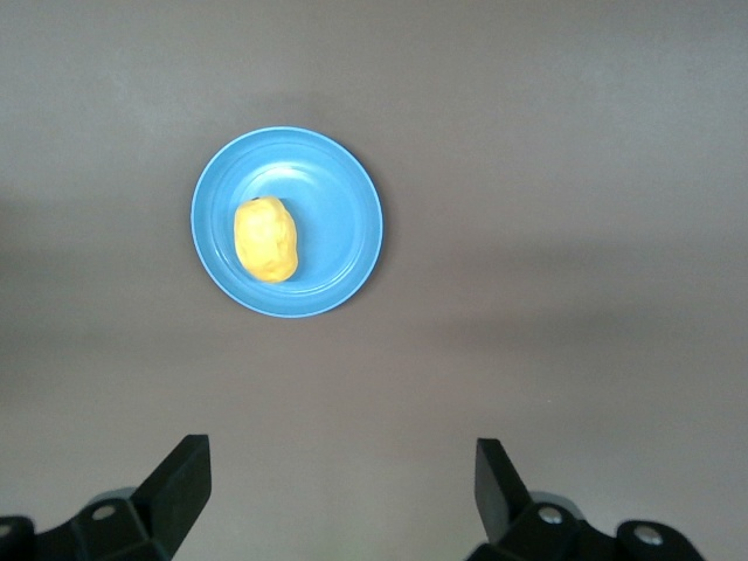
> Quick one: fingertip distance to the light-blue plate located at (292, 164)?
(A) 363 mm
(B) 186 mm
(C) 708 mm
(D) 1380 mm
(A)
